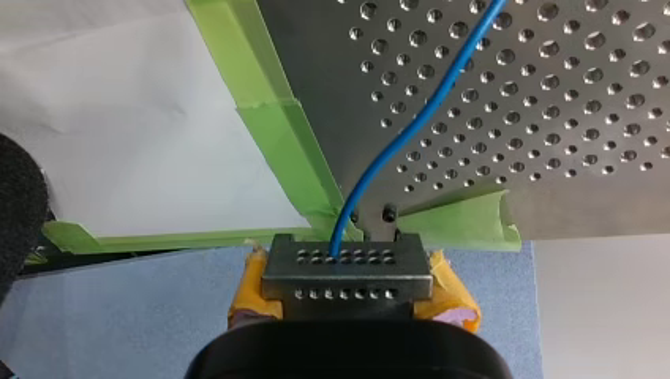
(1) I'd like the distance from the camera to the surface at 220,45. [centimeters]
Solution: I'd estimate 27.0 centimeters.
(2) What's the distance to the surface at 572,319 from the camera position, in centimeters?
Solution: Roughly 55.1 centimeters.
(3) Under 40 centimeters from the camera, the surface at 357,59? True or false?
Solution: true
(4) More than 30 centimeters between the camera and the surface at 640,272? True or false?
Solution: true
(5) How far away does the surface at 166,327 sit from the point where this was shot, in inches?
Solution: Around 20.9 inches.
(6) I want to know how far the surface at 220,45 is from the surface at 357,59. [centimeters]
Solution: About 7.9 centimeters.
